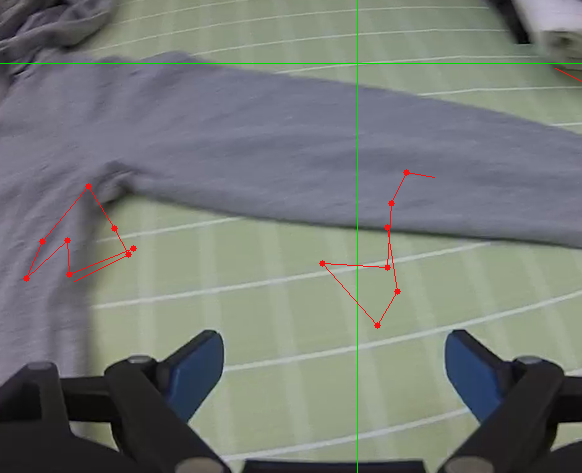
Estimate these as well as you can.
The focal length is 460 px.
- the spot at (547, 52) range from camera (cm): 34
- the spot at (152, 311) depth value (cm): 26
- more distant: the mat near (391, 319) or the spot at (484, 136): spot at (484, 136)
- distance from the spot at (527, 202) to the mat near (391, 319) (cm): 13
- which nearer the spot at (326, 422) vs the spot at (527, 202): spot at (326, 422)
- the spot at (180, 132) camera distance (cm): 32
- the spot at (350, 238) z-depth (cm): 28
